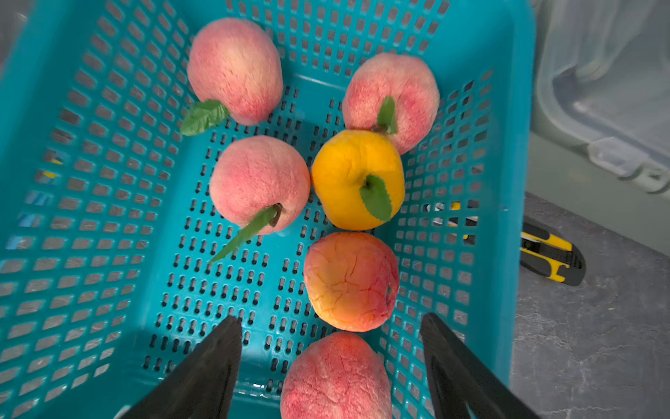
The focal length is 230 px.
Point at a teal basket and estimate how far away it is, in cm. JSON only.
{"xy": [90, 181], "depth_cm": 14.0}
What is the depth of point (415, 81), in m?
0.17
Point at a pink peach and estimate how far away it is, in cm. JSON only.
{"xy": [335, 377], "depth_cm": 14.8}
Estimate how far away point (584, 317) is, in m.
0.24
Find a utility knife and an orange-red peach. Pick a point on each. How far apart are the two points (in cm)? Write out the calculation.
Utility knife: at (551, 254), depth ~ 22.7 cm
Orange-red peach: at (350, 281), depth ~ 15.2 cm
Difference across the image ~ 20.2 cm
Depth difference = 22.7 - 15.2 = 7.5 cm
Straight-line distance = sqrt(difference across the image**2 + depth difference**2) = sqrt(20.2**2 + 7.5**2) = 21.5 cm
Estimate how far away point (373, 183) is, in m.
0.16
